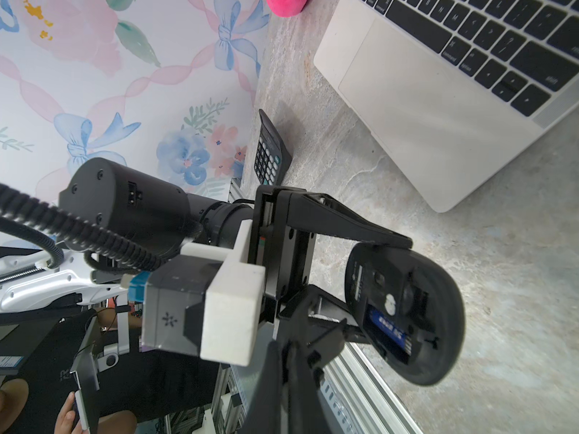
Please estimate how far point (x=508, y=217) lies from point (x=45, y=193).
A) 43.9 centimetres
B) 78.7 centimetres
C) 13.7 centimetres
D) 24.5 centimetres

B)

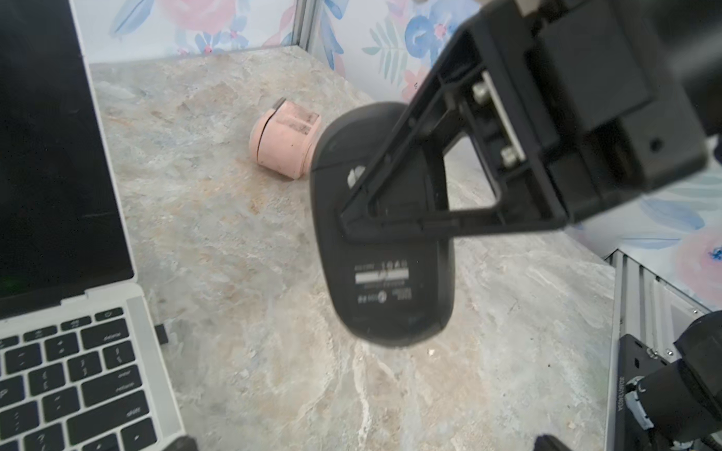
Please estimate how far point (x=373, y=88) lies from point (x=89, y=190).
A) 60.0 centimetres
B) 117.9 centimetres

A)

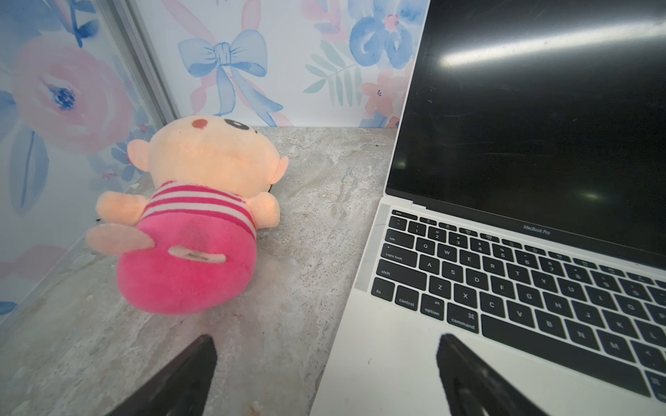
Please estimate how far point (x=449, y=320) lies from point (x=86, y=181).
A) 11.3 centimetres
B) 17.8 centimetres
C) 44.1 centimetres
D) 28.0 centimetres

C)

